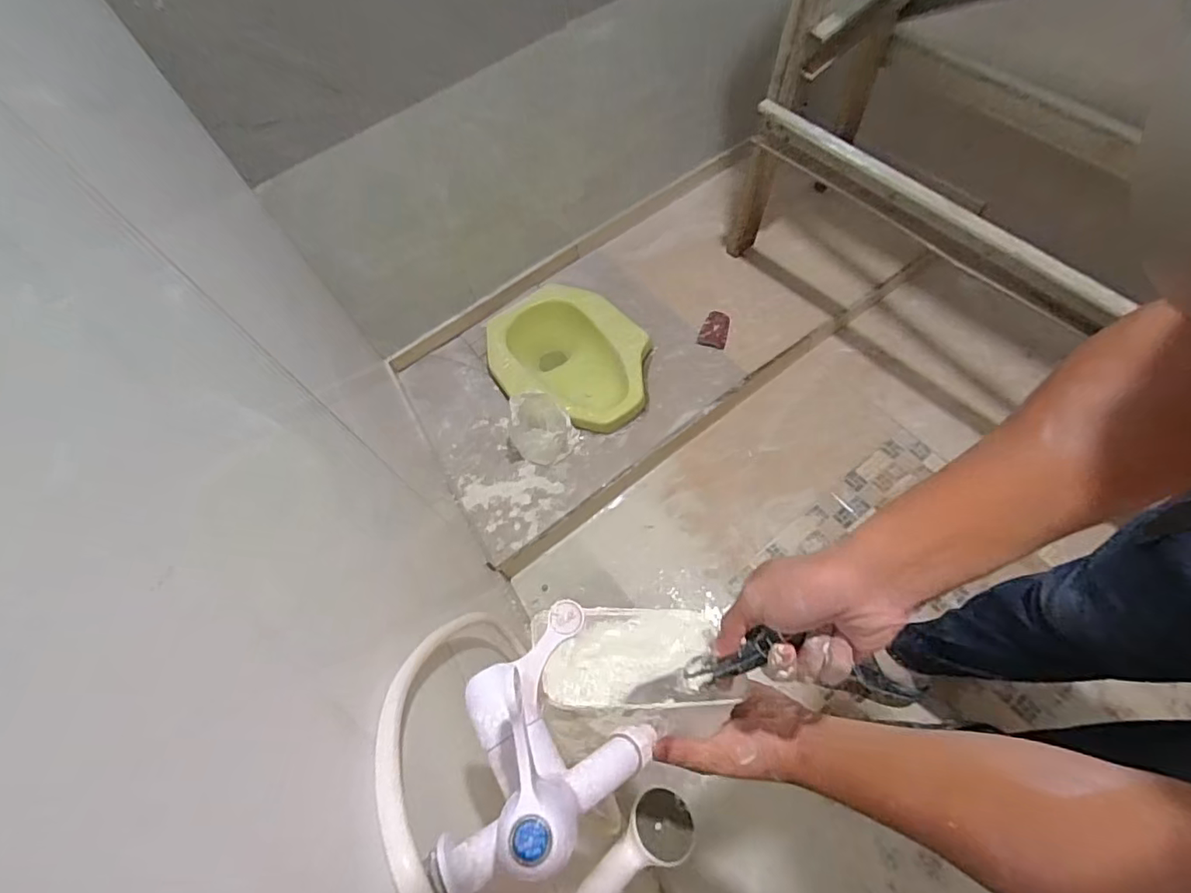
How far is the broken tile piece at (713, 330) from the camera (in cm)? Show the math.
Edges: (719, 311), (709, 347)
Physical span ≈ 9.4 cm
Span in pixels = sqrt((719 - 709)^2 + (347 - 311)^2) = 37 px
Focal length ≈ 560 px
Depth = focal length * physical span / span in pixels = 560 * 9.4 / 37 = 142.3 cm
